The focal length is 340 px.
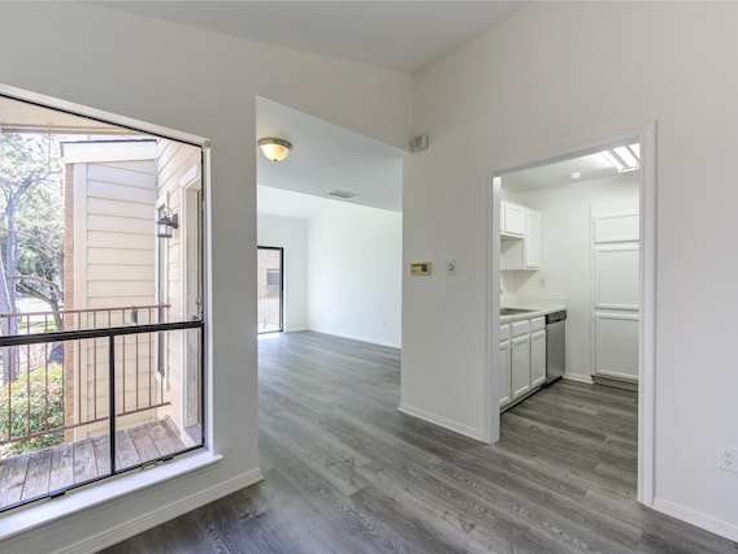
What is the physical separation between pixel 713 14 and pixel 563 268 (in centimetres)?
313

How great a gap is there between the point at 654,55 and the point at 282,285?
739 cm

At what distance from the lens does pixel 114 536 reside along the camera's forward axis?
165 centimetres

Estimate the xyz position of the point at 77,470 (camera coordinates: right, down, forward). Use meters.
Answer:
(-1.56, 1.03, 1.78)

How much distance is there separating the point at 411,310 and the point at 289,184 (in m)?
2.26

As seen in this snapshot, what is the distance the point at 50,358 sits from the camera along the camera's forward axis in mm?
1713

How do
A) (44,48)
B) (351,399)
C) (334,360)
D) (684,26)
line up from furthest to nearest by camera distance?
(334,360)
(351,399)
(684,26)
(44,48)

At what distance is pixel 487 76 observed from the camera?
2685 mm

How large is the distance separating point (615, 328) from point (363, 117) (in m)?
3.77

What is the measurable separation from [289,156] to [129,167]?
1.59 meters

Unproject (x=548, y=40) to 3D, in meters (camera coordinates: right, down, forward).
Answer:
(1.24, -1.63, 2.36)

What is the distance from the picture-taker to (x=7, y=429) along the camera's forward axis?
1.61 m

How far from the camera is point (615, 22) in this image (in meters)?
2.07

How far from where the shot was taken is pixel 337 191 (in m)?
4.53

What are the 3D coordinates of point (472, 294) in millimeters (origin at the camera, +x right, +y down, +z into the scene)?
(841, 143, 2782)

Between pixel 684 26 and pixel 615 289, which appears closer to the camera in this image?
pixel 684 26

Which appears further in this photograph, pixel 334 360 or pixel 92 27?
pixel 334 360

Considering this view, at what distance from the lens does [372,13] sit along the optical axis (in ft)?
7.14

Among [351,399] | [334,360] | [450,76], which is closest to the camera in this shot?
[450,76]

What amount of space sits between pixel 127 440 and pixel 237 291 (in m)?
1.06

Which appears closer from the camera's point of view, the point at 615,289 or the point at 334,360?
the point at 615,289

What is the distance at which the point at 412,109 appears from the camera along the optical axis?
10.6ft

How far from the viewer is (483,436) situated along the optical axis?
272cm
